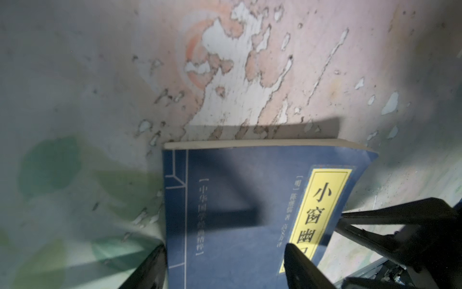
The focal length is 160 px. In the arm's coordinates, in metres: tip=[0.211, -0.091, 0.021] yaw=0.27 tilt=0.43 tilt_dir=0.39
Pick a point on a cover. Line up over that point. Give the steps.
Cover: at (237, 200)
Where the gripper would land: (222, 250)
Gap right in the picture ≈ 0.008 m
Gap up in the picture ≈ 0.031 m
Picture right, in the arm's axes = (cos(yaw), sin(yaw)) = (cos(0.27), sin(0.27)) = (0.964, 0.267)
Picture up, in the arm's axes = (-sin(yaw), cos(yaw)) = (-0.267, 0.964)
Move = gap right × picture right + gap up × picture up = 0.008 × (0.964, 0.267) + 0.031 × (-0.267, 0.964) = (-0.001, 0.032) m
New position = tip + move = (0.211, -0.091) + (-0.001, 0.032) = (0.210, -0.059) m
Distance to move = √((-0.001)² + 0.032²) = 0.032 m
Lined up before moving (within 0.02 m)? 0.032 ≥ 0.02, so no
